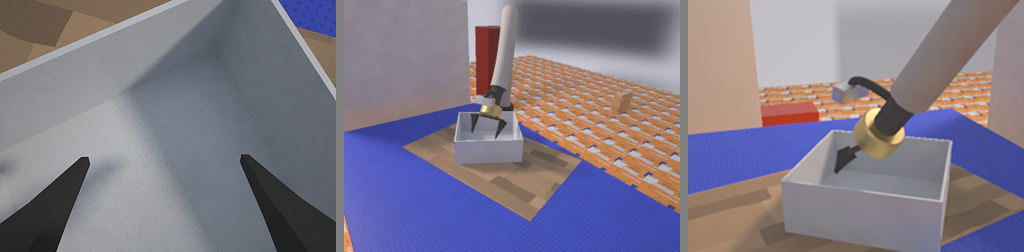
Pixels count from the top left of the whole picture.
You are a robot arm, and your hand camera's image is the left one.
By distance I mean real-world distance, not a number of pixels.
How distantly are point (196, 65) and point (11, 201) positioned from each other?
185 mm

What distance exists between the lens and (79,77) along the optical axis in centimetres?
11.5

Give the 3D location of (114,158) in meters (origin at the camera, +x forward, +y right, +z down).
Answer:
(0.162, -0.044, 0.026)

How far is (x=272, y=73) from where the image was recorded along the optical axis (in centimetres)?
12.5

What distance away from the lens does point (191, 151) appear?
0.166 m

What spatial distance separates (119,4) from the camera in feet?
0.613

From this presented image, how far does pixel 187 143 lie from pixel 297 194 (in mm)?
99

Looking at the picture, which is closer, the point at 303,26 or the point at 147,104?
the point at 147,104

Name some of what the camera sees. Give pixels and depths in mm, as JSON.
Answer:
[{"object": "bin", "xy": [172, 128], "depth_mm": 168}]

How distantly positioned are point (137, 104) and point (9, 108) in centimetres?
8.6

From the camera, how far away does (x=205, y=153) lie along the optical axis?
0.166 m

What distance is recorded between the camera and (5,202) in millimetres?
146

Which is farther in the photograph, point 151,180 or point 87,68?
point 151,180

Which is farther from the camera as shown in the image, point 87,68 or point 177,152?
point 177,152

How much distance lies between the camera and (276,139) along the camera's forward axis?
15.3 centimetres

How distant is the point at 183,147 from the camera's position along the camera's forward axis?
0.166 metres

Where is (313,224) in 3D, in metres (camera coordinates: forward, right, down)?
(0.065, 0.048, 0.032)

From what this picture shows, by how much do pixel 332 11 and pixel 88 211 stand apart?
29.3 centimetres
